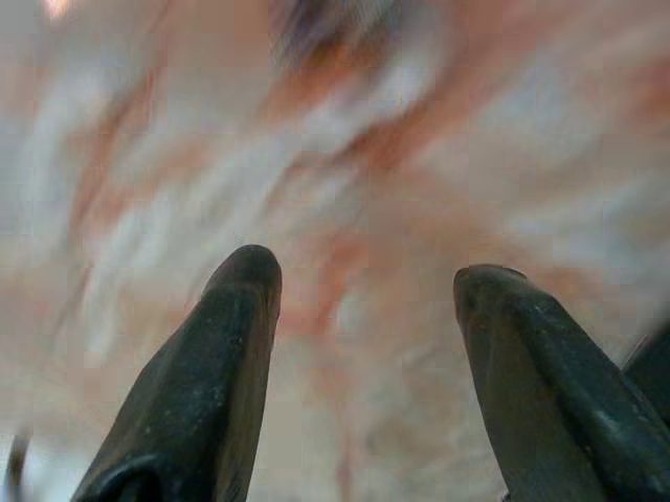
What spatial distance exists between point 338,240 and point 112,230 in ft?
0.453

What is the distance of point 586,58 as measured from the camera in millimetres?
149

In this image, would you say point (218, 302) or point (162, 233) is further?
point (162, 233)

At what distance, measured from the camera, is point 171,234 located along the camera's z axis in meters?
0.245

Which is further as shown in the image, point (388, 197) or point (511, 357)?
point (388, 197)

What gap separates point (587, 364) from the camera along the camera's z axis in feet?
0.201

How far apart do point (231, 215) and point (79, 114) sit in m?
0.085

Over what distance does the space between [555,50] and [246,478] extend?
6.39 inches

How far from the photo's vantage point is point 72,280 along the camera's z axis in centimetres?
29.5

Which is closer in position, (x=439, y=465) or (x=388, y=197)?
(x=388, y=197)

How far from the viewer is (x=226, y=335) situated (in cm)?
6.3

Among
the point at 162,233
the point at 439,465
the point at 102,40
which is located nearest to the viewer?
the point at 102,40

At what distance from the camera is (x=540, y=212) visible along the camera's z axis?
0.195m

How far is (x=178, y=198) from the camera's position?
0.739 feet

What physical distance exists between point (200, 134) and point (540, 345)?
0.175 metres

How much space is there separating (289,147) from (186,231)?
0.087 metres

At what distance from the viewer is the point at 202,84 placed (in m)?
0.179

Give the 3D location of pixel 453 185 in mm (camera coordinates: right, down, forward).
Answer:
(51, -29, 192)

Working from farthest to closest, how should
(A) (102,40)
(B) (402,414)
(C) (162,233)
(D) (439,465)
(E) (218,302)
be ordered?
1. (D) (439,465)
2. (B) (402,414)
3. (C) (162,233)
4. (A) (102,40)
5. (E) (218,302)

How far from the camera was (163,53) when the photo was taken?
0.173 metres

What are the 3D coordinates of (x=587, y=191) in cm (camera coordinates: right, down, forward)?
(10.7, -2.5, 18.4)

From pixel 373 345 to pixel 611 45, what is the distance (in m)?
0.202

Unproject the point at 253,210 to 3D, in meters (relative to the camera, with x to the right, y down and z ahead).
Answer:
(-0.044, -0.020, 0.221)
